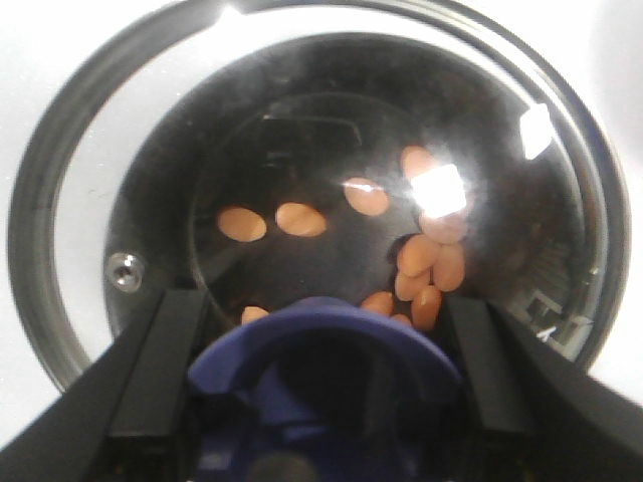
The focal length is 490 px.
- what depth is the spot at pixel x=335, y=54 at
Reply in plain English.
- The distance from the camera to the spot at pixel x=335, y=54 comes out to 19.5 cm.
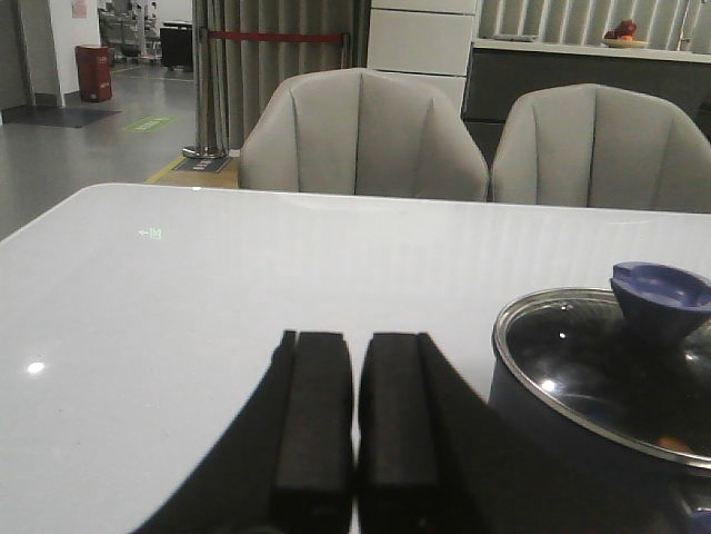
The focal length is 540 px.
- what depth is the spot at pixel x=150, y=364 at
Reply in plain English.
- The distance from the camera to the spot at pixel x=150, y=364 comes out to 43.4 cm.
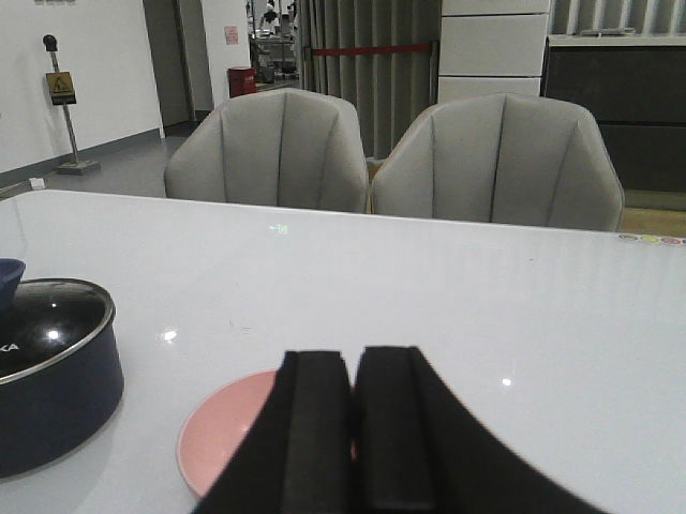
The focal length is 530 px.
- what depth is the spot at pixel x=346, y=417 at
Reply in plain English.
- The distance from the camera to the spot at pixel x=346, y=417 comes out to 8.9 cm.
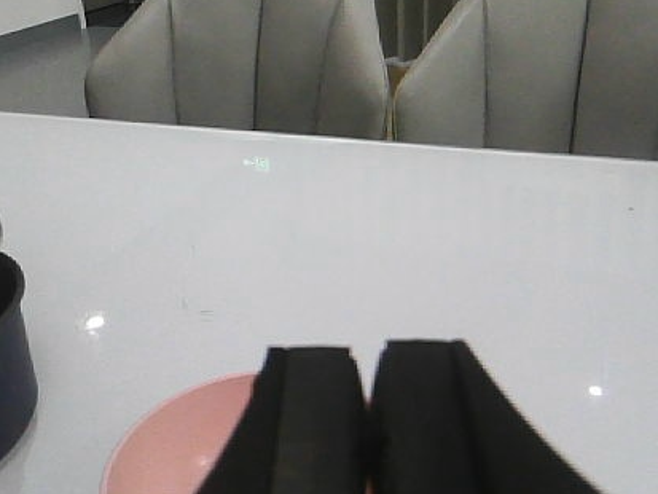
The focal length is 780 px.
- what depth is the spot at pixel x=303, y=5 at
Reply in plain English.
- The distance from the camera to the spot at pixel x=303, y=5 comes out to 119.2 cm.
